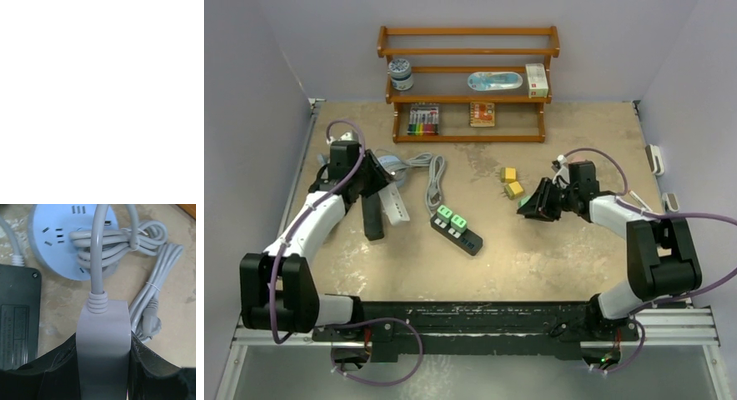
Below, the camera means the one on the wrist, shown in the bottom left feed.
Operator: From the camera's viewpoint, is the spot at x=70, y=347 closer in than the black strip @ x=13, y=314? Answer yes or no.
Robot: Yes
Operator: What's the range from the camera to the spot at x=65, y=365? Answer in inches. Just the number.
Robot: 3.2
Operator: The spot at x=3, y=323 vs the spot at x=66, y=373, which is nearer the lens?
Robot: spot at x=66, y=373
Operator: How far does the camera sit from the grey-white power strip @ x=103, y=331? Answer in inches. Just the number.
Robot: 4.0
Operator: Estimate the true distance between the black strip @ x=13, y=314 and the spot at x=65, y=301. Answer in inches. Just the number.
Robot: 2.8
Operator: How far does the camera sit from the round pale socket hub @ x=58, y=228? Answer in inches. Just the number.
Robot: 7.6
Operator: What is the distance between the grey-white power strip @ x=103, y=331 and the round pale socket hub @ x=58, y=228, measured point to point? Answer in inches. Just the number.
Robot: 5.5
